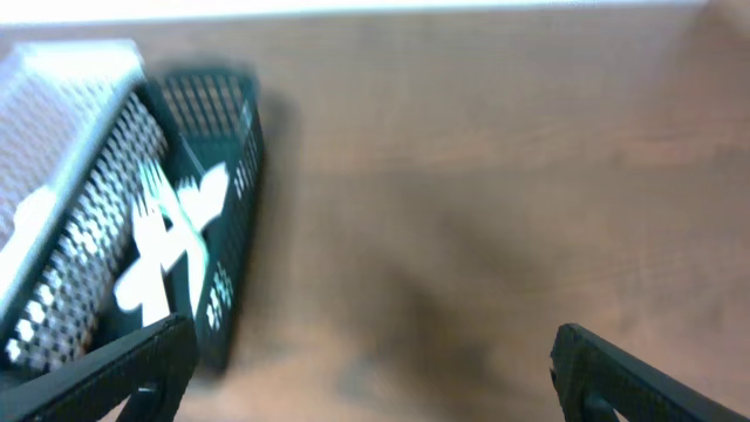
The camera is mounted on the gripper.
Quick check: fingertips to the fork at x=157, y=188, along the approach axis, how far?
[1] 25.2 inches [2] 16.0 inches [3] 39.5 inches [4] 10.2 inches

4

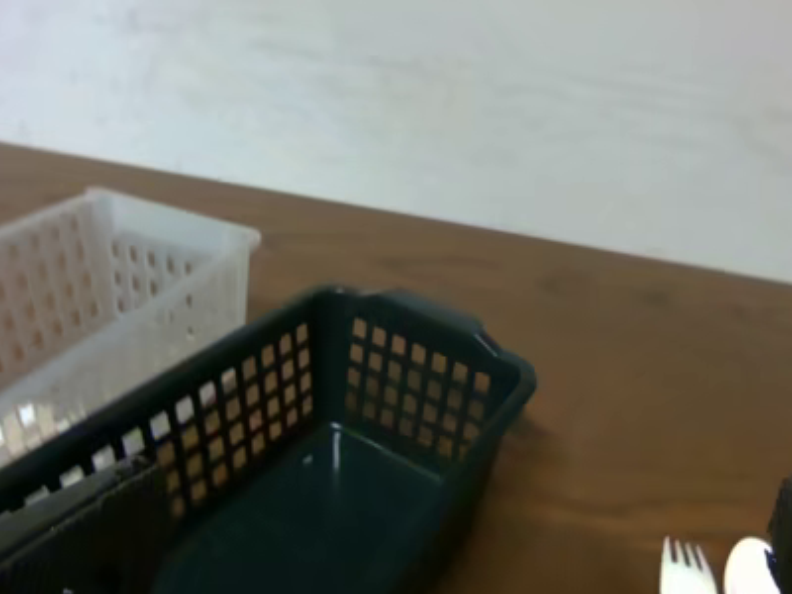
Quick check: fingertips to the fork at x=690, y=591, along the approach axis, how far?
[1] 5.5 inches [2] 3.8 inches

1

